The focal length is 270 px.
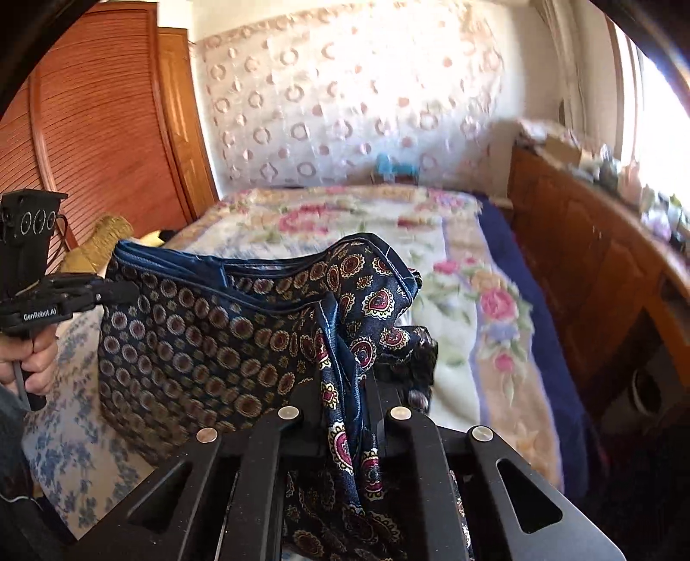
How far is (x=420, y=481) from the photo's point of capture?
0.167ft

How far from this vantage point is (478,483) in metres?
0.052

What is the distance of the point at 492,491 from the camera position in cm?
4.5

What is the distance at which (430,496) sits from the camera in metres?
0.046

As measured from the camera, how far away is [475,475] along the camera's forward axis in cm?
5.5

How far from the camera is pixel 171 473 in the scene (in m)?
0.050

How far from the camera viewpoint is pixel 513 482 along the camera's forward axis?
0.050m

